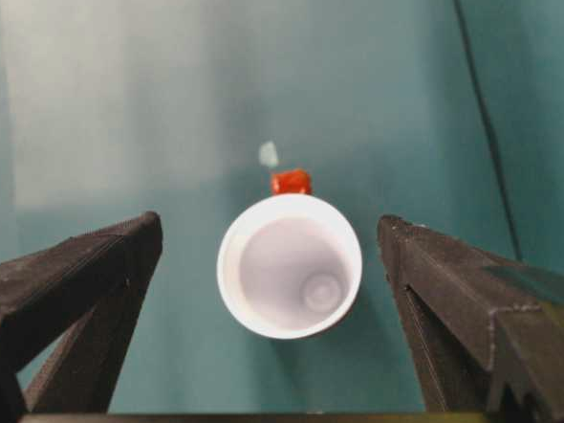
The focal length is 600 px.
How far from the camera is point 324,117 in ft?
1.393

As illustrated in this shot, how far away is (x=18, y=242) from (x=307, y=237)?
21.1 centimetres

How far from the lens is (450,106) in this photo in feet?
1.377

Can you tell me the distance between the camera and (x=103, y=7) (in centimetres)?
45.5

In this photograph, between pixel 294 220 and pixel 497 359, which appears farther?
pixel 294 220

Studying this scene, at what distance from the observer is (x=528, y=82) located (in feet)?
1.376

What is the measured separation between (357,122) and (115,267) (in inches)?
13.50

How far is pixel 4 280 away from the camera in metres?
0.074

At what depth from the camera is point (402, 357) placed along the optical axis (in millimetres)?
387

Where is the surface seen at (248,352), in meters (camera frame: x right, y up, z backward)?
(-0.023, -0.094, -0.395)

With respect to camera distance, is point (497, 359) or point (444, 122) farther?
point (444, 122)

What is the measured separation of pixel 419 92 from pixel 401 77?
0.017m

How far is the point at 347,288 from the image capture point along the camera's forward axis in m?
0.357

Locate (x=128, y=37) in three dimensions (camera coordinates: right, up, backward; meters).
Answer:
(-0.114, 0.129, -0.448)

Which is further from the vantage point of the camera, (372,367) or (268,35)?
(268,35)

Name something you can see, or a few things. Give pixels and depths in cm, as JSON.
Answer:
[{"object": "paper cup", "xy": [291, 265], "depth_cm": 37.5}]

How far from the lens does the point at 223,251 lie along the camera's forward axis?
0.328 metres

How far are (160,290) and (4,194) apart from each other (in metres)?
0.136
